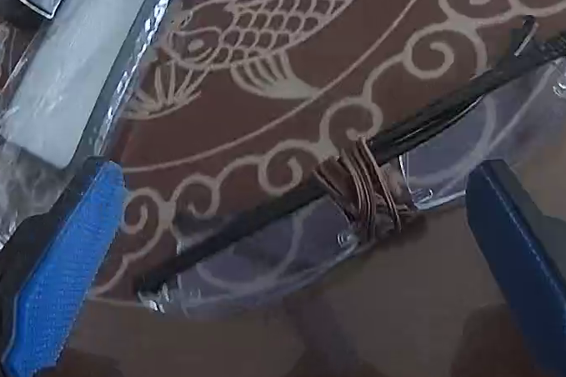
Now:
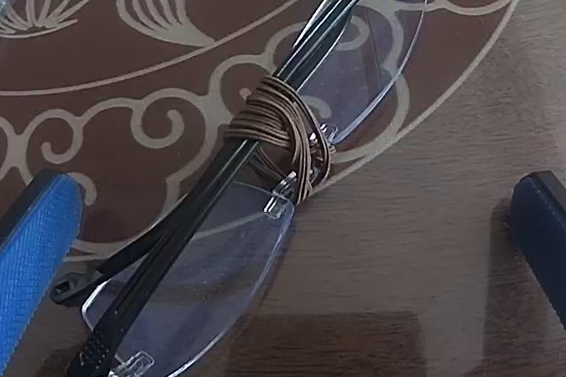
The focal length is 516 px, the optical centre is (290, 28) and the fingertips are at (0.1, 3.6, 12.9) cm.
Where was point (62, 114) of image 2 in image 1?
[201, 178]
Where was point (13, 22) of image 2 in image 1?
[146, 104]
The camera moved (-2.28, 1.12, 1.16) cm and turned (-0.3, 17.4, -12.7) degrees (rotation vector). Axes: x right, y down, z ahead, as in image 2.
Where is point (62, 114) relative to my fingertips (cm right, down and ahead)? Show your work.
Same point in image 1: (201, 178)
Lens distortion: too large to triangulate
Depth ≈ 13.7 cm
Right of the camera ≈ -6.6 cm
Down from the camera ≈ 2.5 cm
Offset = (right, down, depth) − fingertips = (-6.6, 2.5, 13.7) − (0.1, 3.6, 12.9) = (-6.7, -1.1, 0.8) cm
Is that point where the fingertips would close? no
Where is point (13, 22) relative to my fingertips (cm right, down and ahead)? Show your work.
Same point in image 1: (146, 104)
Lens distortion: too large to triangulate
Depth ≈ 15.8 cm
Right of the camera ≈ -9.5 cm
Down from the camera ≈ -0.2 cm
Offset = (right, down, depth) − fingertips = (-9.5, -0.2, 15.8) − (0.1, 3.6, 12.9) = (-9.6, -3.8, 2.9) cm
Is that point where the fingertips would close? no
